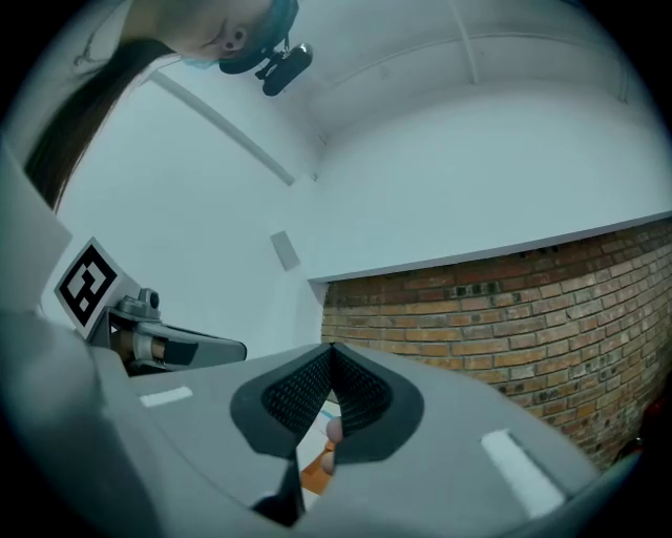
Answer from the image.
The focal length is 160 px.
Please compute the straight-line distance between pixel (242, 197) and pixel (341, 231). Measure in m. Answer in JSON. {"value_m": 0.632}
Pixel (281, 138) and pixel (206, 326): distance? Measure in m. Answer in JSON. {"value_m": 1.418}
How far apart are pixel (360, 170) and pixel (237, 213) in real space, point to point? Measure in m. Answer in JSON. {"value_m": 0.849}
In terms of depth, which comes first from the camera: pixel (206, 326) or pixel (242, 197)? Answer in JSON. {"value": "pixel (206, 326)"}
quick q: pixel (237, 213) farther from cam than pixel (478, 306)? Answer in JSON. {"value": true}
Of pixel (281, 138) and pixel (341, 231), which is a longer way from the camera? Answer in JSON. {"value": "pixel (281, 138)"}
